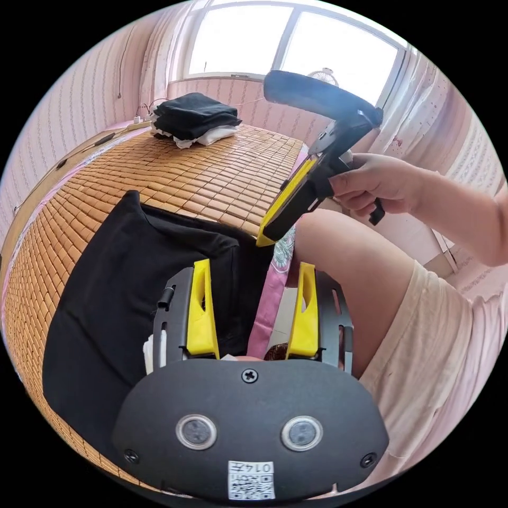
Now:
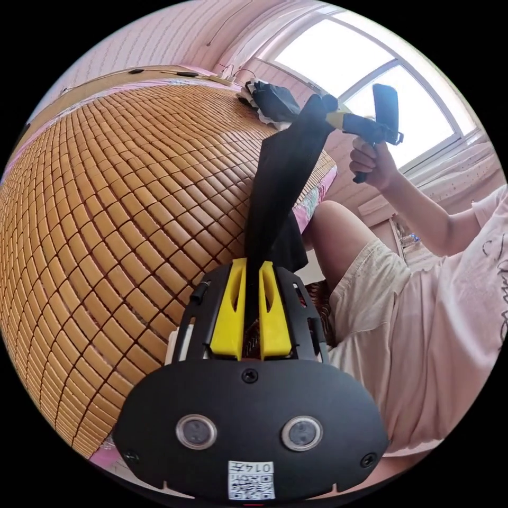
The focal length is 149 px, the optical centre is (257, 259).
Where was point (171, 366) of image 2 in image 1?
on the gripper
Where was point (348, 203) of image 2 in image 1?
hidden
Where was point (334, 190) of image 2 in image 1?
hidden
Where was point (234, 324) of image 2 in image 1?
moved
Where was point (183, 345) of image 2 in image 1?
on the gripper
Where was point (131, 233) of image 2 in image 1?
out of view
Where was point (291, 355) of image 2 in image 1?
on the gripper
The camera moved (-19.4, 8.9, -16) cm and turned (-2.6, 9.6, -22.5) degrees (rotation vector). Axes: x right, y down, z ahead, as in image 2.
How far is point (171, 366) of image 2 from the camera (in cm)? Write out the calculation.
Same point in image 1: it moves with the camera, so can't triangulate
Depth ≈ 4.5 cm
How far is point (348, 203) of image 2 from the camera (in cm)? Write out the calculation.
Same point in image 1: hidden, so can't triangulate
Depth ≈ 156.0 cm
